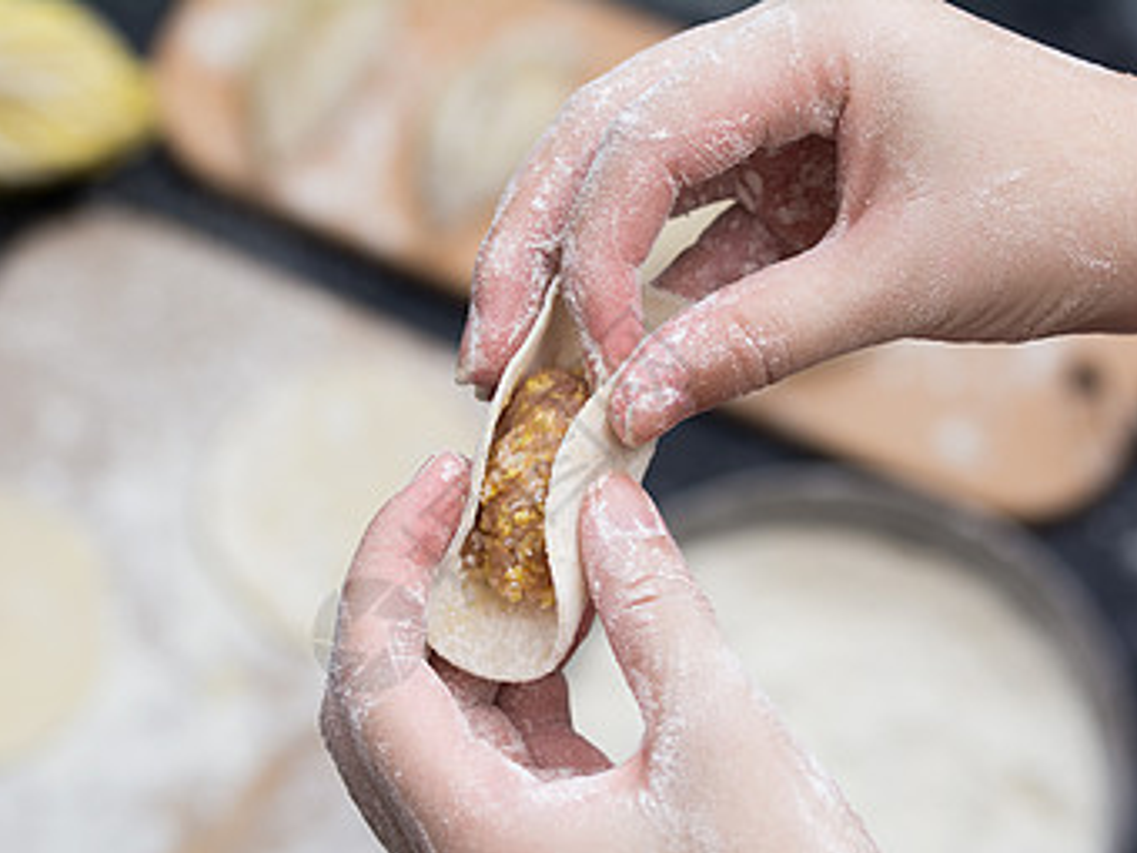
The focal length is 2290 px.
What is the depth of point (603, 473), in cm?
44.0
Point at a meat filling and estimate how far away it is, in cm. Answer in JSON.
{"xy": [523, 486], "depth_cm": 44.4}
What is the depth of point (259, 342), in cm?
67.3
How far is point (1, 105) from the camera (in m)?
0.676
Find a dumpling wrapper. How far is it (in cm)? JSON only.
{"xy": [573, 476], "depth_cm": 43.7}
